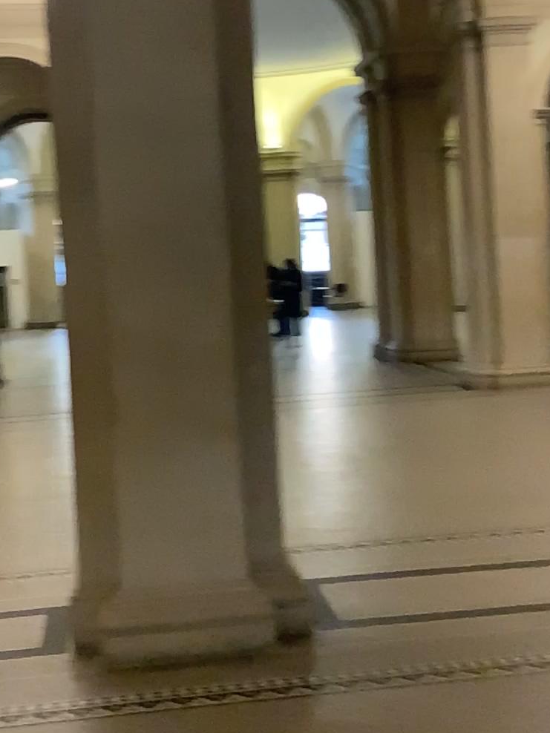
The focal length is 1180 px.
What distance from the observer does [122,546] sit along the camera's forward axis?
493 cm

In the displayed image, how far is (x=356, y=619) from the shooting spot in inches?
200

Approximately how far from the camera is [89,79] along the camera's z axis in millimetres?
4734

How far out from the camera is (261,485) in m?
5.00

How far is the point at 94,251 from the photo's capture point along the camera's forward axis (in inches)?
190

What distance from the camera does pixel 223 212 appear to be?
189 inches

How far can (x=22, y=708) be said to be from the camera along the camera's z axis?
4.38 m

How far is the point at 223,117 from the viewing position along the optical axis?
4755mm

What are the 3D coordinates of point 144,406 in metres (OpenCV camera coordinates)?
(-0.54, 0.17, 4.91)

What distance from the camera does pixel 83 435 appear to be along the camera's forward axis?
16.3ft
